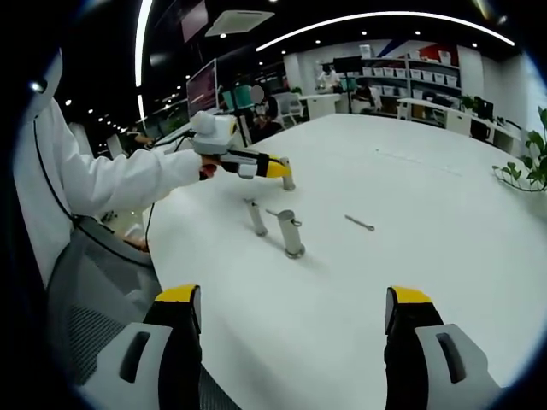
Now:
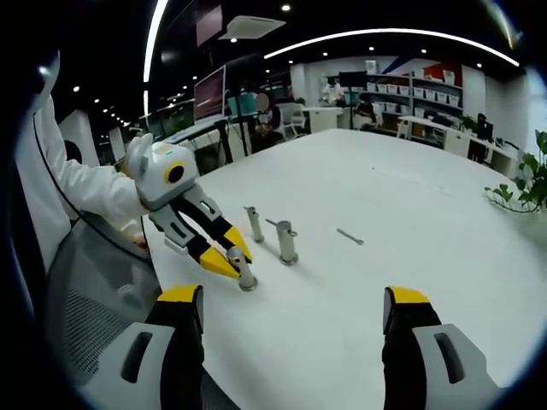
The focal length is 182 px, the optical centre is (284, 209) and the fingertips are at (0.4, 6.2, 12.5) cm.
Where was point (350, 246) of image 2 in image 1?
[360, 233]
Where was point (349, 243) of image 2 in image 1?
[360, 230]
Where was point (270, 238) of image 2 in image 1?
[273, 230]
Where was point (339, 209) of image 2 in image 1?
[345, 194]
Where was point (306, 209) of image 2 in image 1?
[310, 197]
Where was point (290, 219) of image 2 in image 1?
[292, 207]
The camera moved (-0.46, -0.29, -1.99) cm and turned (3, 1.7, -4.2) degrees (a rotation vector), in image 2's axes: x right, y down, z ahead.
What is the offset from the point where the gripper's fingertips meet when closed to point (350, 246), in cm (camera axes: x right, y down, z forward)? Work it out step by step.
In image 1: (360, 233)
Lens distortion: small
Without the rotation = (360, 233) rotated by (-3, -1.7, 4.2) degrees = (352, 248)
Parallax in x = 352 - 350 = 2 px, too small to triangulate
Depth by eye ~ 26.1 cm
Right of the camera ~ 10.0 cm
Down from the camera ~ 5.7 cm
Offset = (right, down, depth) - fingertips = (10.0, 5.7, 26.1) - (0.4, 6.2, 12.5) = (9.6, -0.5, 13.6) cm
Between the fingers? no
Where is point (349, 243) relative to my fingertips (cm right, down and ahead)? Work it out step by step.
In image 1: (360, 230)
Lens distortion: small
Without the rotation = (360, 230) rotated by (-3, -1.7, 4.2) degrees = (352, 245)
Parallax in x = 352 - 349 = 3 px, too small to triangulate
Depth by eye ~ 26.6 cm
Right of the camera ~ 10.1 cm
Down from the camera ~ 5.3 cm
Offset = (right, down, depth) - fingertips = (10.1, 5.3, 26.6) - (0.4, 6.2, 12.5) = (9.7, -0.9, 14.1) cm
Between the fingers? no
